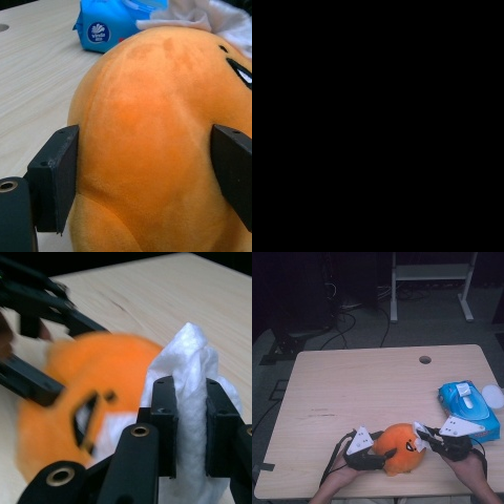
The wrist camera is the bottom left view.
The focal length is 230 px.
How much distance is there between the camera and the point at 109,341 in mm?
159

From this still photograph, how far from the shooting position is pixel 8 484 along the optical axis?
0.193m

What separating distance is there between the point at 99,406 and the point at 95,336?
68mm

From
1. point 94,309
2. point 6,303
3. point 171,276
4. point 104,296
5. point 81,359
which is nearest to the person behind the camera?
point 81,359

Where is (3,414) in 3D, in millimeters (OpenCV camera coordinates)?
(-119, 36, 245)

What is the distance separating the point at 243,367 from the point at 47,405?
237 millimetres

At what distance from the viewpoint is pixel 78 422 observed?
122 mm

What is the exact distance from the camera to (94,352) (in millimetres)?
157

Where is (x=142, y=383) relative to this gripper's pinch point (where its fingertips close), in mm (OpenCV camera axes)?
(-18, -4, 4)

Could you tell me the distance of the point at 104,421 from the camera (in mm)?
109

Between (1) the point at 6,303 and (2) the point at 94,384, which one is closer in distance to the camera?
(2) the point at 94,384

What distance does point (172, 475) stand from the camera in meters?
0.074

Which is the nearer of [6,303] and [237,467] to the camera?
[237,467]

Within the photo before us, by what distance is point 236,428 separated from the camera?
6.6 centimetres

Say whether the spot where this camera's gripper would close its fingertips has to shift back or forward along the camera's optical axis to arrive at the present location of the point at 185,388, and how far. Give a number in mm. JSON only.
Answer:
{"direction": "back", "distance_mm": 24}

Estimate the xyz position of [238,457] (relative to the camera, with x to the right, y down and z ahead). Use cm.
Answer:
(3.3, 2.3, 6.3)

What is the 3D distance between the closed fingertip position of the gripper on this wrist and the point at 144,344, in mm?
52

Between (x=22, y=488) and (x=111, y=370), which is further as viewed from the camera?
(x=22, y=488)

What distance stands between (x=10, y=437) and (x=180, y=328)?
0.854 feet

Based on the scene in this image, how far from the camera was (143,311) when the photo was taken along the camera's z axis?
39.0cm

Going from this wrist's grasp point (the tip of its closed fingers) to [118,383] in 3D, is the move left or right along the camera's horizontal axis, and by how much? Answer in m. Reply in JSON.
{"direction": "left", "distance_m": 0.030}

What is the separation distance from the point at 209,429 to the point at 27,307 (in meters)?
0.170

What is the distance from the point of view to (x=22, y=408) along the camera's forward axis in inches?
6.35

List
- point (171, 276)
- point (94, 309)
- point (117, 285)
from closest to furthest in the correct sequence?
point (94, 309)
point (117, 285)
point (171, 276)

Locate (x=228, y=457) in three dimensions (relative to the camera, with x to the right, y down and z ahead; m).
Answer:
(0.033, 0.026, 0.070)

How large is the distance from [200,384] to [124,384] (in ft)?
0.143

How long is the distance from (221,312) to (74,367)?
0.320m
